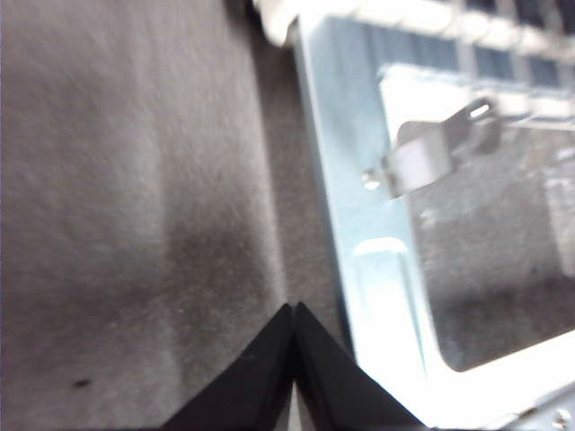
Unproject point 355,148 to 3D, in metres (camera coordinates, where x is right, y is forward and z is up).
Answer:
(0.019, 0.130, 0.022)

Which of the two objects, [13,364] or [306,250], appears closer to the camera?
[13,364]

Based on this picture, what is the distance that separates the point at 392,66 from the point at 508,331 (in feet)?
0.478

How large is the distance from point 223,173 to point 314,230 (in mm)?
43

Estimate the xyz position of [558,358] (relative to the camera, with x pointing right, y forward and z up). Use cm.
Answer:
(10.2, 15.8, -5.5)

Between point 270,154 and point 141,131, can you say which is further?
point 270,154

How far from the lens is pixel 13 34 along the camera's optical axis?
0.424 ft

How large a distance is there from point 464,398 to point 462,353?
6.4cm

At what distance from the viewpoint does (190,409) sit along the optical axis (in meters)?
0.073

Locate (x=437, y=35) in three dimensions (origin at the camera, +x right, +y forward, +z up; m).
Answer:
(0.060, 0.173, 0.076)

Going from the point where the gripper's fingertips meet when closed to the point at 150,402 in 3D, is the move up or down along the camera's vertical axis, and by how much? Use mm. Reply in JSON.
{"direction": "down", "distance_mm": 28}

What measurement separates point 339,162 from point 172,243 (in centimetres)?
6.2

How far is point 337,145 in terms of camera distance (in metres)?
0.127

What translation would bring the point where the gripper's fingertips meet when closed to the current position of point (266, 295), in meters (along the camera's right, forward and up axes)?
(-0.011, 0.028, 0.000)

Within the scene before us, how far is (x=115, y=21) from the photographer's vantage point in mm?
145

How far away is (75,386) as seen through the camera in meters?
0.118

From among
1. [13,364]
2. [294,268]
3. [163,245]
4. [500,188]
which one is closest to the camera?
[13,364]

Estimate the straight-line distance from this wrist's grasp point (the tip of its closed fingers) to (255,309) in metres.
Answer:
0.029

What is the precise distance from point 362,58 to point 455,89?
0.192ft

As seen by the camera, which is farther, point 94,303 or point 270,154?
point 270,154

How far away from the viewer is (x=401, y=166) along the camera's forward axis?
0.136 meters

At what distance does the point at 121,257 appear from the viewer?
0.429 feet

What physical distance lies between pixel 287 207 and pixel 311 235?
0.049 feet

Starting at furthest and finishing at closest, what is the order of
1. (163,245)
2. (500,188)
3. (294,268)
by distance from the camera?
(500,188)
(294,268)
(163,245)

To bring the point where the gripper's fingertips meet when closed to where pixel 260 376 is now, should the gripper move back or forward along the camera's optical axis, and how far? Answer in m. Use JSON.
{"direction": "back", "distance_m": 0.041}

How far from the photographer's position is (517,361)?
147 mm

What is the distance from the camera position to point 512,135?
24.2cm
